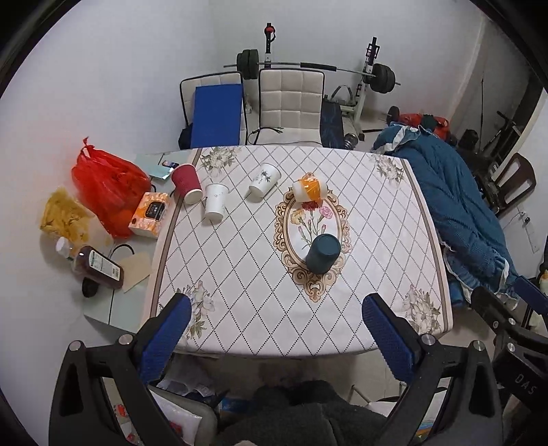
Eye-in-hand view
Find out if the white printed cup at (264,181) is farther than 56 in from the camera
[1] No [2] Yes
[1]
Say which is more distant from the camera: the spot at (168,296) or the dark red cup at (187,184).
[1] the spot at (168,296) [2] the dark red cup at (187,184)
[2]
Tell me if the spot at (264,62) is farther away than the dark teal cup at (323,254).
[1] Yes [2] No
[1]
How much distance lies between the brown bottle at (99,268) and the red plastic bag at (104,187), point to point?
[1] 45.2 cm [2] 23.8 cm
[2]
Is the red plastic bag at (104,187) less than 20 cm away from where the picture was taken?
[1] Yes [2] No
[2]
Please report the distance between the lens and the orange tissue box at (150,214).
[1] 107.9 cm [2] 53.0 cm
[2]
